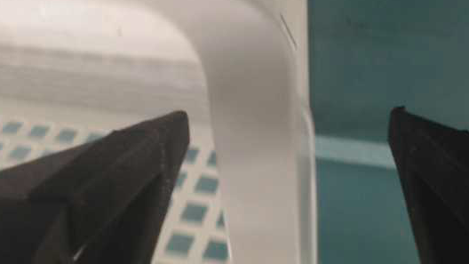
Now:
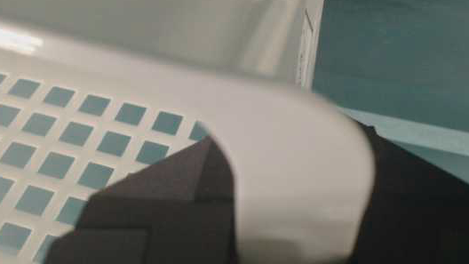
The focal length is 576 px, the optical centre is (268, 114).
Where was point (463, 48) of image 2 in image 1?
[421, 82]
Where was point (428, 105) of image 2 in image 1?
hidden
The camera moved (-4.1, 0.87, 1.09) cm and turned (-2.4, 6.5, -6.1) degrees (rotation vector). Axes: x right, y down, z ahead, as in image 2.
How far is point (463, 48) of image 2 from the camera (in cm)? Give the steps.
Match in image 1: (421, 82)
Lens distortion: small
Without the rotation = (421, 82) rotated by (2.4, -6.5, 6.1) degrees = (357, 71)
Parallax in x = 357 - 463 = -106 px
Pixels from centre = 357 - 268 = 89 px
Depth = (focal length * move right - pixels from centre * move ahead) / parallax = (576 * (-4.1) - 89 * 1.09) / (-106) = (-2361.6 - 97.01) / (-106) = -2458.61 / (-106) = 23.2 cm
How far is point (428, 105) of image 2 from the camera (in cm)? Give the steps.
Match in image 1: hidden, so can't triangulate
Depth: about 25.7 cm
